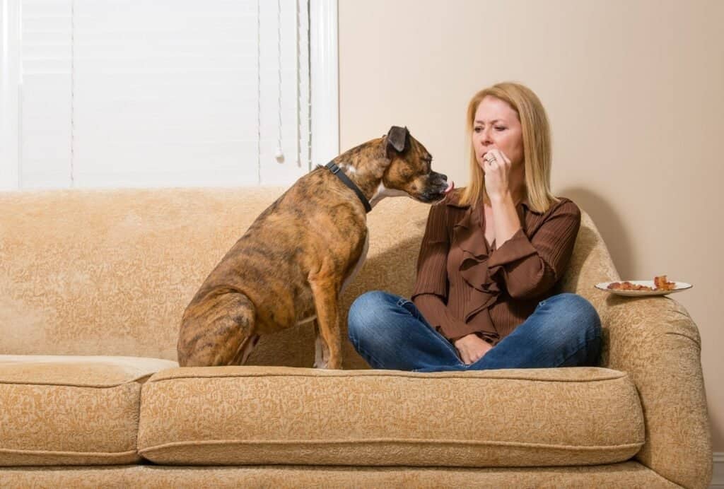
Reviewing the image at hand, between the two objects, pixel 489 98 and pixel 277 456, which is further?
pixel 489 98

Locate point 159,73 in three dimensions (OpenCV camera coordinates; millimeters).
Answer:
(-996, -843, 3555)

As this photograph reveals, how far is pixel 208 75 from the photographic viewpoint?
355 centimetres

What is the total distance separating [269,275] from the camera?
2.54m

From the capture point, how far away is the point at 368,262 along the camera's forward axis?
9.56 ft

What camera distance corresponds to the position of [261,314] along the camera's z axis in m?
2.52

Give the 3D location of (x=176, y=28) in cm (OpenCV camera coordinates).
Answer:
(-91, -106, 355)

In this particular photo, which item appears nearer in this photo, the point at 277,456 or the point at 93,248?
the point at 277,456

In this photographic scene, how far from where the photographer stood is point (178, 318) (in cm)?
281

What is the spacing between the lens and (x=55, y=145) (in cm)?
358

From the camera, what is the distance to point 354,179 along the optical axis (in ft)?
8.78

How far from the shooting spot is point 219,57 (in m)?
3.55

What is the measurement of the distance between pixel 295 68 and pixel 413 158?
1106 mm

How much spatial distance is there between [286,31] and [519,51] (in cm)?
112

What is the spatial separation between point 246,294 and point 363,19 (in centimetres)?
160

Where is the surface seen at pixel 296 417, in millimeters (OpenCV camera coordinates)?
(-166, 440, 1832)

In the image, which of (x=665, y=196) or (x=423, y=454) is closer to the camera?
(x=423, y=454)

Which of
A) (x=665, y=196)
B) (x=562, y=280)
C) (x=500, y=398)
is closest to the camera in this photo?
(x=500, y=398)

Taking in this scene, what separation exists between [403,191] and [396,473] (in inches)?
46.2

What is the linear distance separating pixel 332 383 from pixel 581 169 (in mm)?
1967

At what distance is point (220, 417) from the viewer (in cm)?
183

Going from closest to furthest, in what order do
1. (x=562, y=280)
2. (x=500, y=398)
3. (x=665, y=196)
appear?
(x=500, y=398), (x=562, y=280), (x=665, y=196)

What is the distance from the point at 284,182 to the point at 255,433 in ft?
6.22
